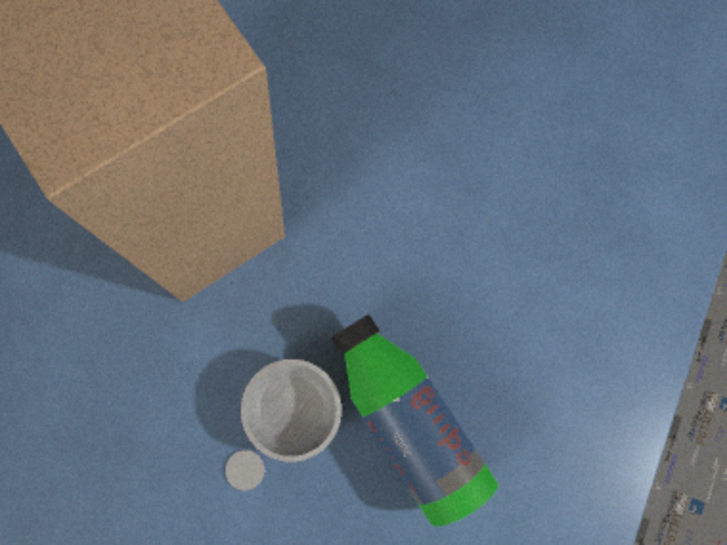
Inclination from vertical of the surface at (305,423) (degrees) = 89
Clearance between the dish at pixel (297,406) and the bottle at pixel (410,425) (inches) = 0.3
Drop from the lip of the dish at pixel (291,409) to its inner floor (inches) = 0.9
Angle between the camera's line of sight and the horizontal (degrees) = 76
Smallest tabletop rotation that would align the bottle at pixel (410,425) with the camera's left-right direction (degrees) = 57
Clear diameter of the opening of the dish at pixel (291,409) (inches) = 2.3
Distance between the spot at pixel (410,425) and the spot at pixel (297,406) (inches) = 3.2
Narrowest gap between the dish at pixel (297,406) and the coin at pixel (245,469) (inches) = 0.5
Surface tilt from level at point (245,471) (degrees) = 0
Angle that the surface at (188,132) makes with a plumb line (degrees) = 0
